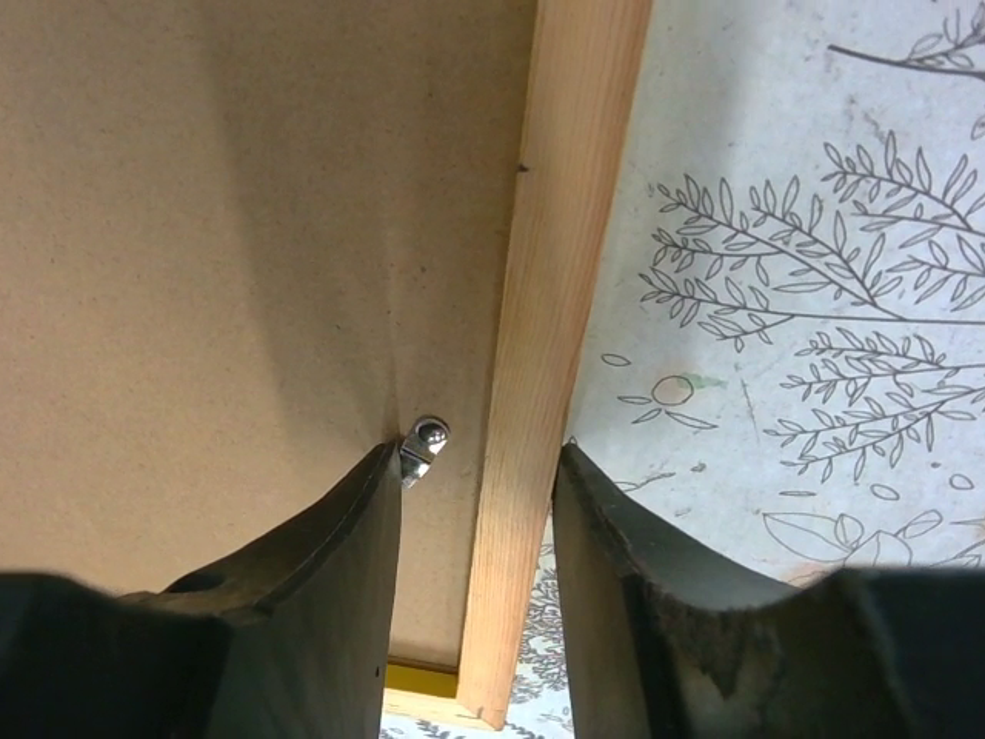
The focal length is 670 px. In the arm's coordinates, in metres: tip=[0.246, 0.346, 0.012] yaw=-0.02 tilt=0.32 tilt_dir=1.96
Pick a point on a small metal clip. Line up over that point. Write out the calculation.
Small metal clip: pixel (427, 439)
Going straight down, the gripper lands at: (479, 447)
Offset right in the image ≈ -0.012 m
Offset up in the image ≈ 0.001 m
Image right, in the arm's axes = (cos(yaw), sin(yaw)) = (cos(-0.02), sin(-0.02)) = (1.000, -0.020)
Image up, in the arm's axes = (-sin(yaw), cos(yaw)) = (0.020, 1.000)
Move = offset right · image right + offset up · image up = -0.012 · (1.000, -0.020) + 0.001 · (0.020, 1.000) = (-0.012, 0.001) m
Target = tip + move = (0.246, 0.346) + (-0.012, 0.001) = (0.234, 0.347) m
Length of the move = √((-0.012)² + 0.001²) = 0.012 m
Lined up before moving (within 0.02 m)? 0.012 < 0.02, so yes
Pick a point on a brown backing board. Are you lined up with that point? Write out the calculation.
Brown backing board: pixel (168, 196)
Going straight down, the gripper lands at: (479, 447)
Offset right in the image ≈ -0.059 m
Offset up in the image ≈ 0.058 m
Image right, in the arm's axes = (cos(yaw), sin(yaw)) = (cos(-0.02), sin(-0.02)) = (1.000, -0.020)
Image up, in the arm's axes = (-sin(yaw), cos(yaw)) = (0.020, 1.000)
Move = offset right · image right + offset up · image up = -0.059 · (1.000, -0.020) + 0.058 · (0.020, 1.000) = (-0.058, 0.059) m
Target = tip + move = (0.246, 0.346) + (-0.058, 0.059) = (0.188, 0.405) m
Length of the move = √((-0.058)² + 0.059²) = 0.083 m
Lined up (within 0.02 m)? 0.083 ≥ 0.02, so no
